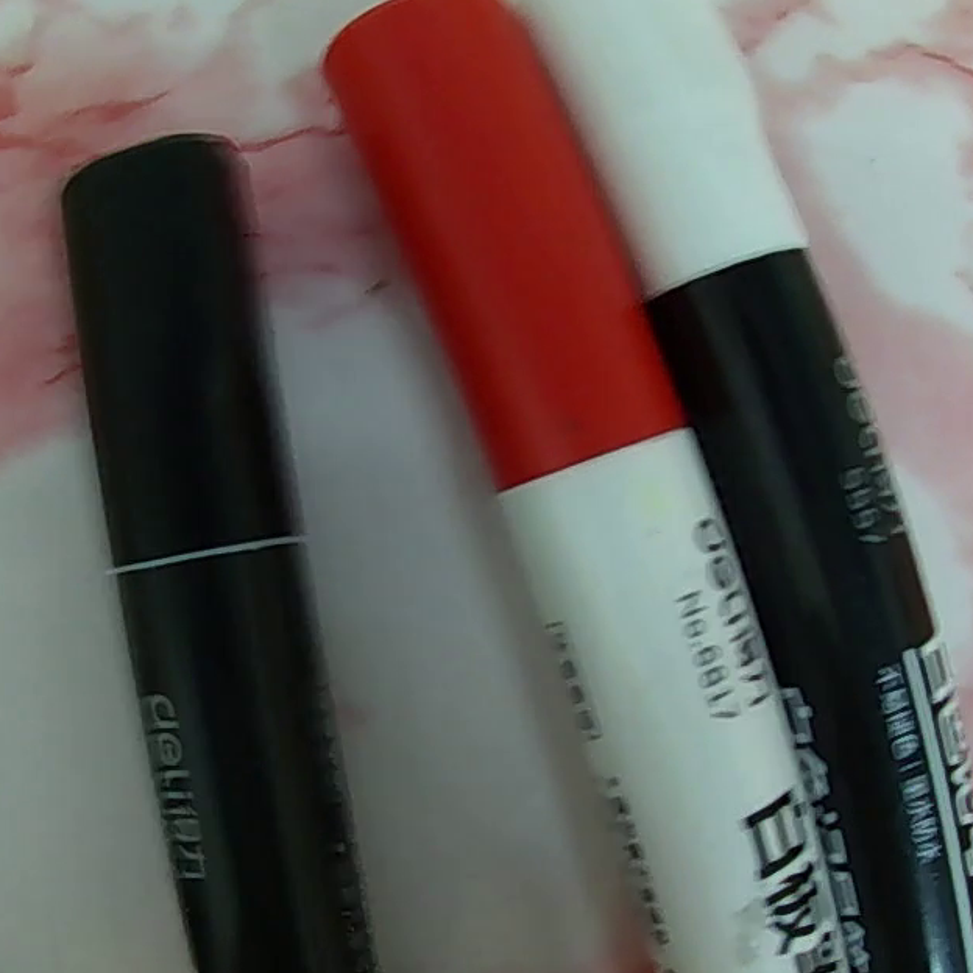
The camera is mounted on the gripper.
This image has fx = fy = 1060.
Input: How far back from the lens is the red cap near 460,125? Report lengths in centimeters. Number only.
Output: 6.9
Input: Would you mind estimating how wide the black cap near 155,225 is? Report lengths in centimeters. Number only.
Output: 1.4
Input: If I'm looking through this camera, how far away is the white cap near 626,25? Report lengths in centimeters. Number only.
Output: 6.9
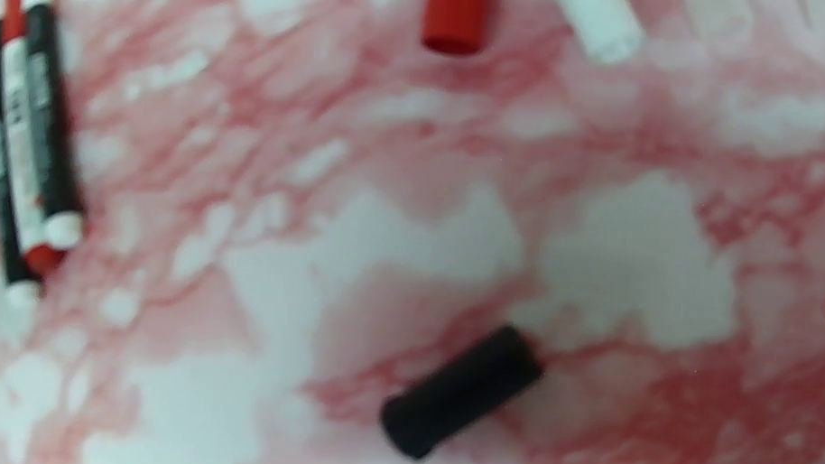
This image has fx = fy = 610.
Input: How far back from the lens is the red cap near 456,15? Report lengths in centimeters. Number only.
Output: 14.0
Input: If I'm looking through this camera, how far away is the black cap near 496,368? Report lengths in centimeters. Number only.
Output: 13.0
